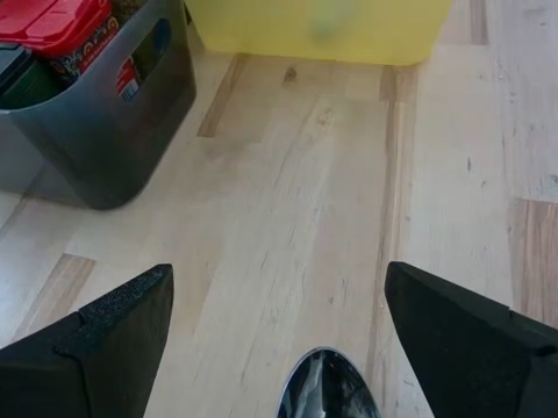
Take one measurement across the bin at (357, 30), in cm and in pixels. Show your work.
Real size ≈ 16.3 cm
Edge pixels: (199, 32), (438, 32)
Size in pixels = 438 − 199 = 239 px
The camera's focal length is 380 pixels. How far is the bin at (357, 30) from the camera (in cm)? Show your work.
Distance from the camera = focal length × real size ÷ size in pixels = 380 × 16.3 ÷ 239 = 25.9 cm
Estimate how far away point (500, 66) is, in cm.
23.9
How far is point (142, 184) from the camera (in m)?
0.222
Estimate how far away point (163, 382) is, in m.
0.159
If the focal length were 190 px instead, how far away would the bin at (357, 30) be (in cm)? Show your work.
Distance from the camera = focal length × real size ÷ size in pixels = 190 × 16.3 ÷ 239 = 13.0 cm
